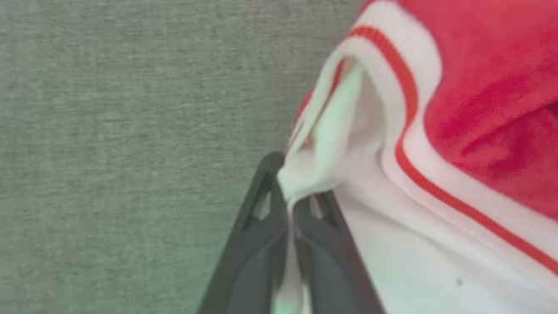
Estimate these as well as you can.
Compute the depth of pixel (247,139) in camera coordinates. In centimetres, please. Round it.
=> around 15 centimetres
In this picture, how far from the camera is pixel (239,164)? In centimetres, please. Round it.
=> around 15 centimetres
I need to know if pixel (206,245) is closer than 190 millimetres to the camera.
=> yes
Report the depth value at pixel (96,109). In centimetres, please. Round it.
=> around 14 centimetres
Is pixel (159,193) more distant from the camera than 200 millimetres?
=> no
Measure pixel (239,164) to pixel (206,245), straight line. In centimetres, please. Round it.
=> around 3 centimetres
